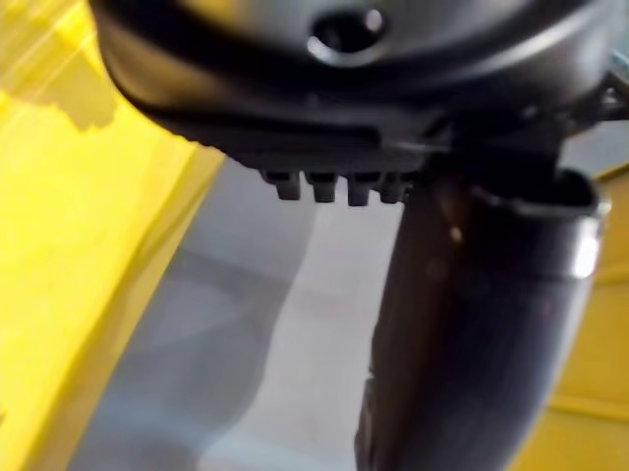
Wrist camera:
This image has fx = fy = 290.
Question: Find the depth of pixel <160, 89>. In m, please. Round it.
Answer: 0.05 m

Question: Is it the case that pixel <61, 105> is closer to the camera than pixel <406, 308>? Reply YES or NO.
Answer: NO

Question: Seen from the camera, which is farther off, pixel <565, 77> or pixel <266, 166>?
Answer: pixel <266, 166>

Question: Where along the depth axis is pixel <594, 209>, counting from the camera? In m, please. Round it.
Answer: 0.04 m

